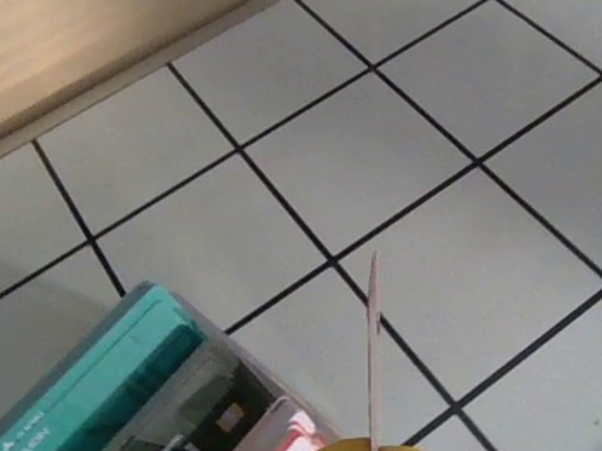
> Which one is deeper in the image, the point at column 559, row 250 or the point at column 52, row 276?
The point at column 52, row 276 is further away.
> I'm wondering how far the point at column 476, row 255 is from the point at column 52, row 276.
Around 23.2cm, point to point.
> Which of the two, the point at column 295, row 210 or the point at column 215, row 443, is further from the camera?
Probably the point at column 295, row 210.
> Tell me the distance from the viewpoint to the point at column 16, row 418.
The camera is 25.9cm from the point at column 16, row 418.
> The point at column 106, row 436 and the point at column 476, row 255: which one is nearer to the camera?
Should be the point at column 106, row 436.
